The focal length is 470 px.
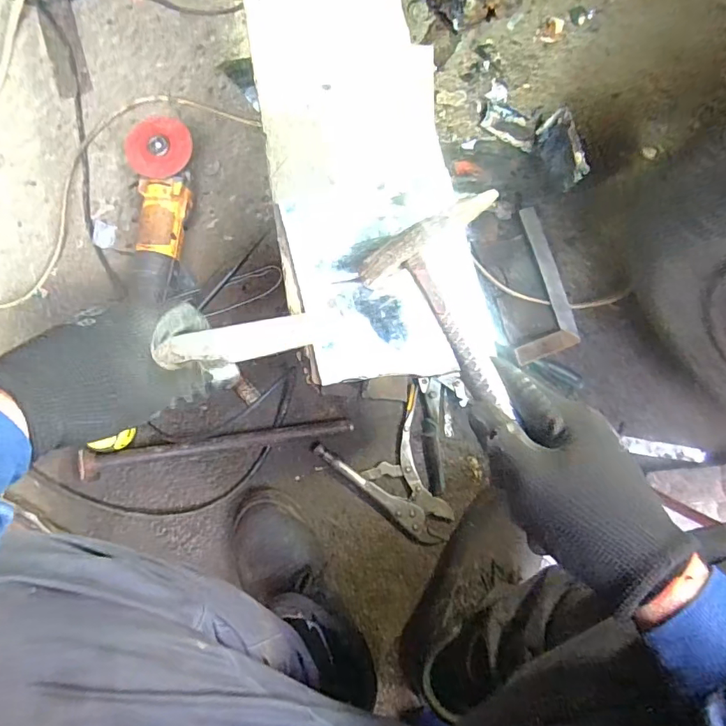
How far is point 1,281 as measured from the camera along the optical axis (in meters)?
0.71

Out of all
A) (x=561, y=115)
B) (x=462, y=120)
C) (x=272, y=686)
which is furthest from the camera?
(x=462, y=120)

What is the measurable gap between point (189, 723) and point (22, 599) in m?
0.12

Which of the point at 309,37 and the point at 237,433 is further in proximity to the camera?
the point at 237,433

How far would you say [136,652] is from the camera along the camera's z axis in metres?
0.28

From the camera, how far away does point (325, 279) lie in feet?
1.36

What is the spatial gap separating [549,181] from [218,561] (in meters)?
0.72

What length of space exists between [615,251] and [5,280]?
924 millimetres

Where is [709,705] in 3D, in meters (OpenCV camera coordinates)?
(0.172, 0.170, 0.235)

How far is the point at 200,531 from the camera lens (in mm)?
670

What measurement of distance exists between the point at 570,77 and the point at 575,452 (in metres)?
0.71

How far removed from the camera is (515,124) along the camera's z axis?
2.451 feet

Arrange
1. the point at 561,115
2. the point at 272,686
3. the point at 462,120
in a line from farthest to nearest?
the point at 462,120
the point at 561,115
the point at 272,686

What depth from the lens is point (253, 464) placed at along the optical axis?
0.68 meters

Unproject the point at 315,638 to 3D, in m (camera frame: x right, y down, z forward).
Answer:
(-0.052, 0.300, 0.518)

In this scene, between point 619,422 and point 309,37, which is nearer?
point 309,37

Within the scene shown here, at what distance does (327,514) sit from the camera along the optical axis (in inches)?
26.58

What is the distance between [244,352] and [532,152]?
1.844ft

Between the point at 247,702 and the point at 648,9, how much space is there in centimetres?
105.2

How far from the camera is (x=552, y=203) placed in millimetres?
736

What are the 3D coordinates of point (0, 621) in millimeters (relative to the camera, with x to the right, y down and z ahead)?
(-185, 132, 243)

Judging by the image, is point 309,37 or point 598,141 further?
point 598,141

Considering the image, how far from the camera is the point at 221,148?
2.446 feet
